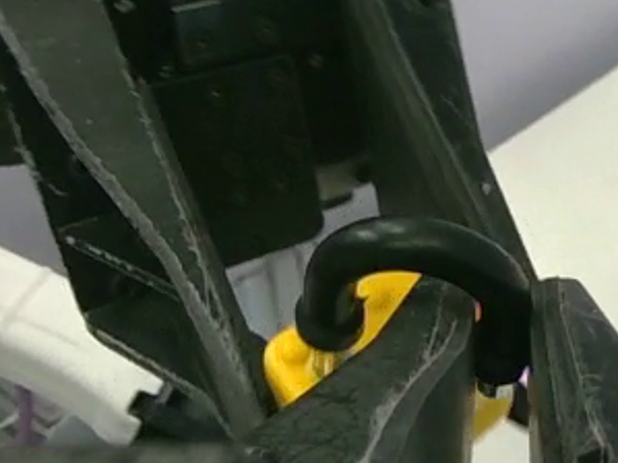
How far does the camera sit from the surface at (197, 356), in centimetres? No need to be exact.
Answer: Its depth is about 19cm.
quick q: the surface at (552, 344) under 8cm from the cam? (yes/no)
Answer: No.
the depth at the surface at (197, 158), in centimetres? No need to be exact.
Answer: I'd say 22cm.
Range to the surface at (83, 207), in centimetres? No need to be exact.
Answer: It's roughly 21cm from the lens.
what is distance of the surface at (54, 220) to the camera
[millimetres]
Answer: The surface at (54, 220) sits about 212mm away.
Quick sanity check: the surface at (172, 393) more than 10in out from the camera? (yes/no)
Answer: Yes.
